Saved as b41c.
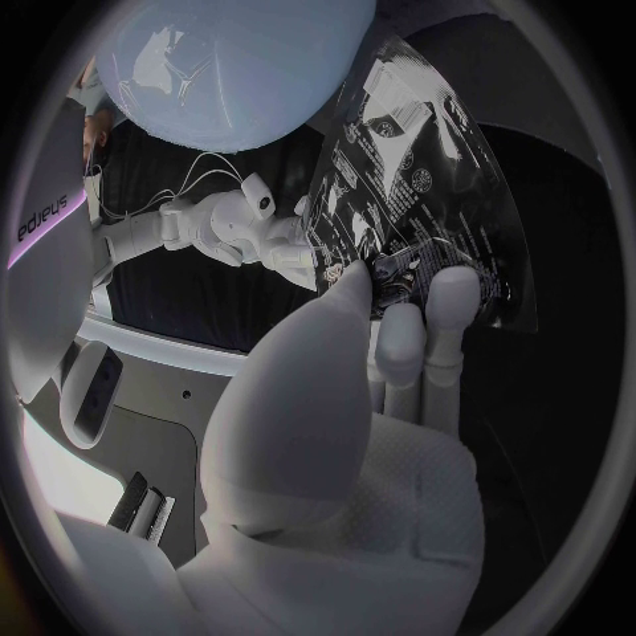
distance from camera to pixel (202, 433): 1.18 metres
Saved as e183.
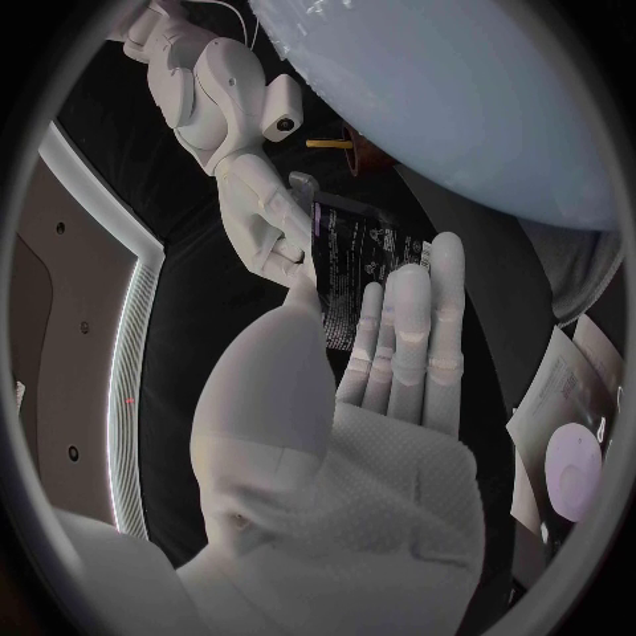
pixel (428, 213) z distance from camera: 0.26 metres
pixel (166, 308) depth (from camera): 0.90 metres
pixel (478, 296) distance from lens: 0.20 metres
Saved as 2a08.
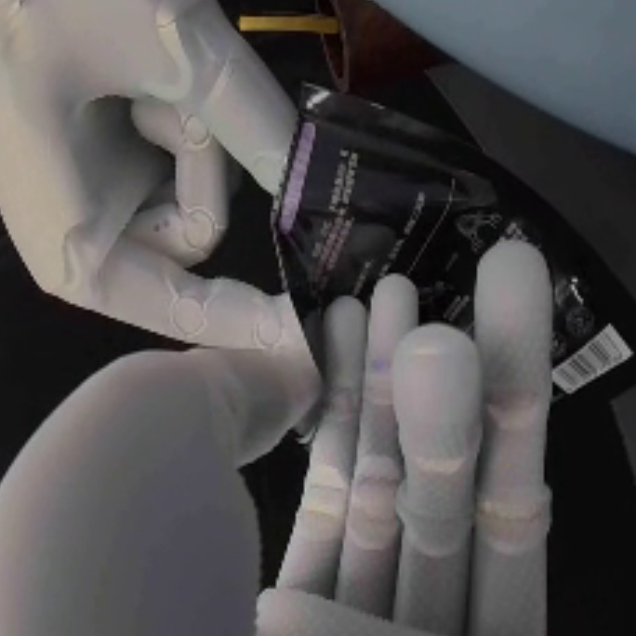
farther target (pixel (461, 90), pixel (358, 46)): pixel (461, 90)
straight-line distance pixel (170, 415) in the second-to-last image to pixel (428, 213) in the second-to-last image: 1.13 metres
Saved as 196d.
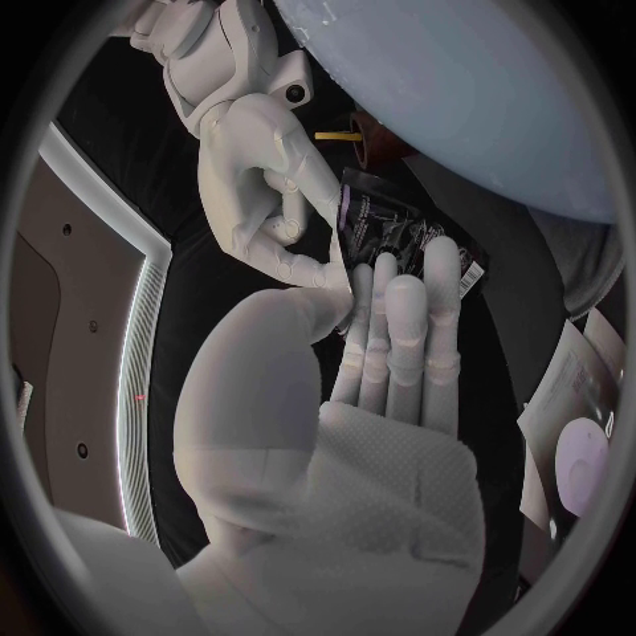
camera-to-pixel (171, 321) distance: 0.91 metres
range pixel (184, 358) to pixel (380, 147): 1.04 metres
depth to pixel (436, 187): 0.24 metres
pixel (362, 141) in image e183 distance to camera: 0.23 metres
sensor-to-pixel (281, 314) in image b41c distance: 1.44 metres
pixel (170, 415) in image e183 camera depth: 0.65 metres
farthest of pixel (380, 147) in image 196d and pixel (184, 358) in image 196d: pixel (184, 358) in image 196d
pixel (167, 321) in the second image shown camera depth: 0.86 metres
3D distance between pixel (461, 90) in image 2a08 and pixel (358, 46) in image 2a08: 0.11 metres
